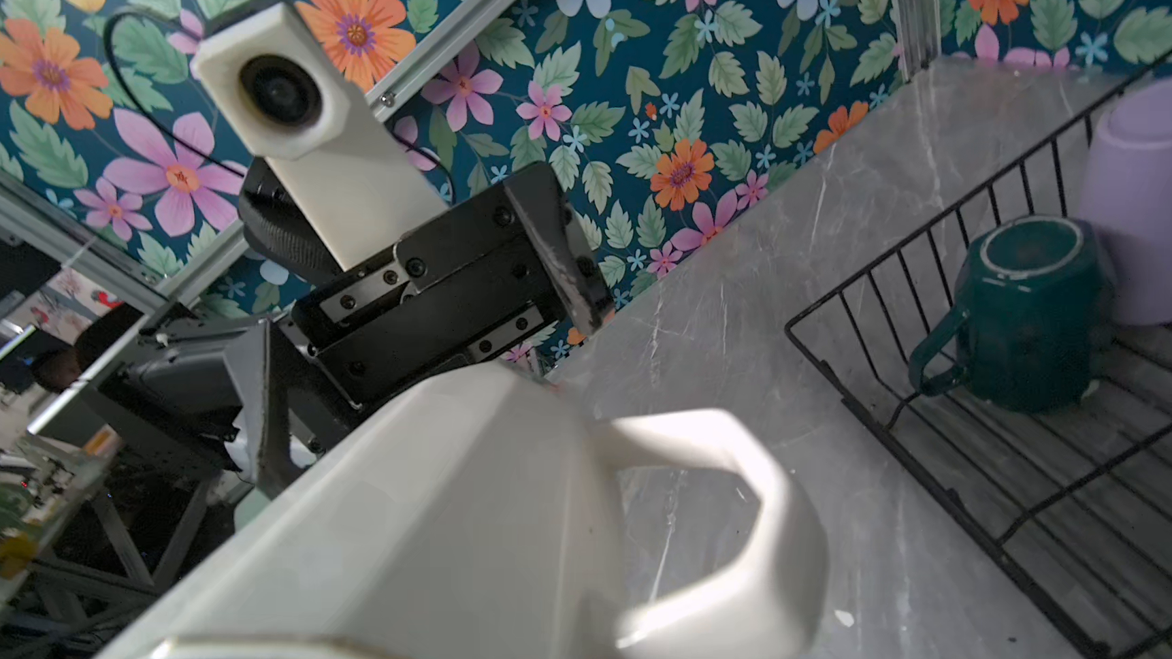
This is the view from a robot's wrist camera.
Bucketing x into two bins where bin 0 is the right half, which does the dark green mug located at (1028, 327) fall in, column 0 or column 1?
A. column 1 B. column 0
B
To tow the dish rack located at (1092, 494) closer to the centre of the photo, which side of it should the rope be tied to, right or left?
A. left B. right
A
